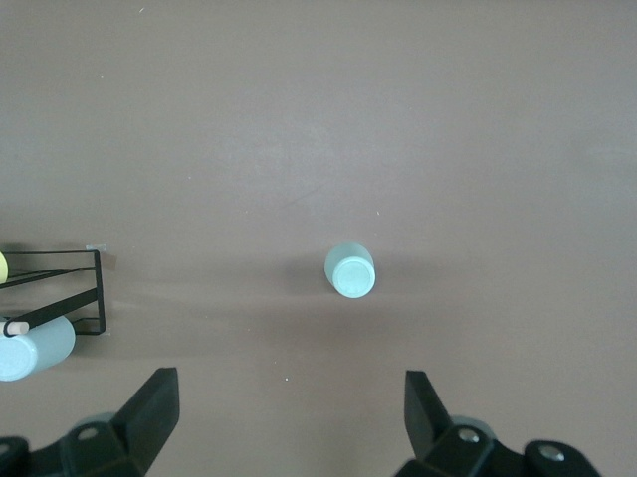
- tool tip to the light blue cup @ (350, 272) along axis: 34 centimetres
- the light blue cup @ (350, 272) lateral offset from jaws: right by 5 centimetres
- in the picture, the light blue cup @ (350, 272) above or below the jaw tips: above
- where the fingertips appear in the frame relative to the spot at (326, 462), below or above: above
